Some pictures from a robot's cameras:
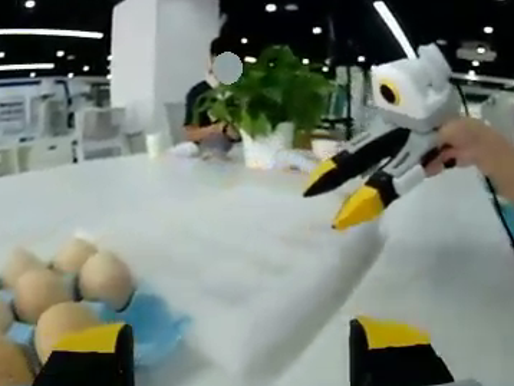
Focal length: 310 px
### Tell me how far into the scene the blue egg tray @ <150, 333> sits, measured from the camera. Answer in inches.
Around 6.3 inches.

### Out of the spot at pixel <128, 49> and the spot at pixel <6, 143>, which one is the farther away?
The spot at pixel <128, 49>.

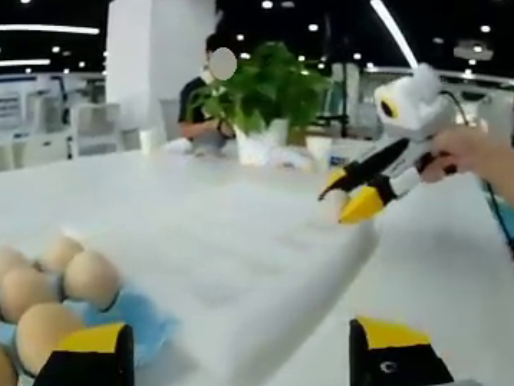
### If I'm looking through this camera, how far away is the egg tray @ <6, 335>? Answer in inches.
Around 4.3 inches.

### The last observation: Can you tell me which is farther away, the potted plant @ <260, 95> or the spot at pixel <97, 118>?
The spot at pixel <97, 118>.

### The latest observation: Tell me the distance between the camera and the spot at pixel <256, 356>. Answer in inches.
Around 6.8 inches.

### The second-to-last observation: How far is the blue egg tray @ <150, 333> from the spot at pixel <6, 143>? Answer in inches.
Around 126.3 inches.

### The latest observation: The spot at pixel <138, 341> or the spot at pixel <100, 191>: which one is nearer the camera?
The spot at pixel <138, 341>.

